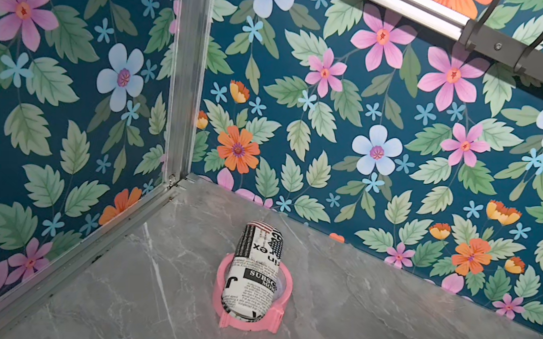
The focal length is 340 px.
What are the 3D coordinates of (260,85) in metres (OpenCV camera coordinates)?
(-0.014, -0.135, 0.628)

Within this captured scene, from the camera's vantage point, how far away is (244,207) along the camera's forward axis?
2.141ft

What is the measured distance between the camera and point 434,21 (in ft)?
1.521

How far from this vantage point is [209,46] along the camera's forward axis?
0.639m

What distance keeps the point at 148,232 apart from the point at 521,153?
607mm

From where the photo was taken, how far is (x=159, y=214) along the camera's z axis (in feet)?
1.917

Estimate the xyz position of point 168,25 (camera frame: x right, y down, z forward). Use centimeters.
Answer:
(-15.0, -20.4, 58.8)

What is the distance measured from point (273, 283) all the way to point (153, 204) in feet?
0.903

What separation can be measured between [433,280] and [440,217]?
0.142m

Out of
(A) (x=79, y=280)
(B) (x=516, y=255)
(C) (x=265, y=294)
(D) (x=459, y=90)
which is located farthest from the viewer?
(B) (x=516, y=255)

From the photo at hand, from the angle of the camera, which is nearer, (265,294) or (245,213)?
(265,294)

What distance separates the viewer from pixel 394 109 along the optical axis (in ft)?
1.814

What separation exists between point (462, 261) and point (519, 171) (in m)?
0.195

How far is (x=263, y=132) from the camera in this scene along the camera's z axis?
656 millimetres

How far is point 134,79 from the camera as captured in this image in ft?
1.847

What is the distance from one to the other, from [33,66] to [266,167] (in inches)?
14.22

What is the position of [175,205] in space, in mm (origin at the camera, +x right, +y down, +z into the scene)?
(-156, 62, 613)

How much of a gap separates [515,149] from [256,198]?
489 millimetres

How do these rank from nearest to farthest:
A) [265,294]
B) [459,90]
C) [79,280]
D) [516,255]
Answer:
[265,294]
[79,280]
[459,90]
[516,255]

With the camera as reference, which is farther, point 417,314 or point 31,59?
point 417,314

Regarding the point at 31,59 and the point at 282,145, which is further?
the point at 282,145

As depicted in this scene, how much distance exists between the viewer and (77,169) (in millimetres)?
522

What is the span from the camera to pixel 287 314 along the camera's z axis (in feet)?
1.526
